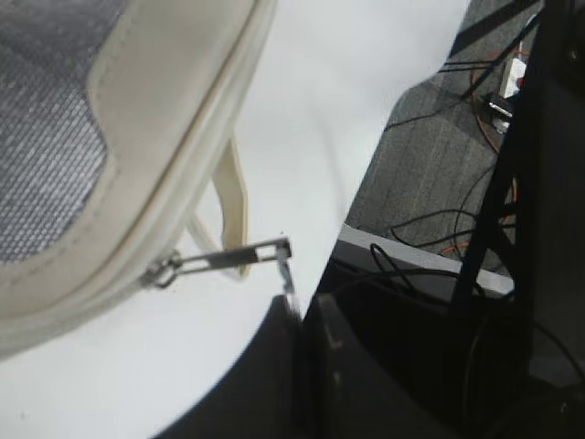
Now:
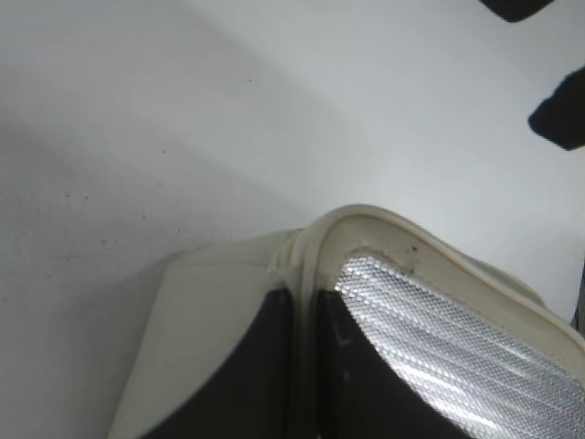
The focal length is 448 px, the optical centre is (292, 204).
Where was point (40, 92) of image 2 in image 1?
out of view
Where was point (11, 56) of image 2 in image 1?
out of view
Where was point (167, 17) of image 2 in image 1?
out of view
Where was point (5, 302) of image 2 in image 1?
out of view
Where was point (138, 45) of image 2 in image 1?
out of view
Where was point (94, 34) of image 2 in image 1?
out of view
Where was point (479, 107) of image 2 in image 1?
out of view
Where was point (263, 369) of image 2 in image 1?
on the gripper
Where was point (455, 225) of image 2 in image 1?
out of view
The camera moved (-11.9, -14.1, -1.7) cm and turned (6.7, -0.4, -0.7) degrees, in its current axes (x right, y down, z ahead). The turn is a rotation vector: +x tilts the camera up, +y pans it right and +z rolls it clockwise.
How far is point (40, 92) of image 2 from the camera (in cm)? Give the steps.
Same point in image 1: out of view, so can't triangulate
Estimated depth ≈ 24.8 cm
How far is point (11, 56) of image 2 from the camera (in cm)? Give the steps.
Same point in image 1: out of view, so can't triangulate
Estimated depth ≈ 24.6 cm
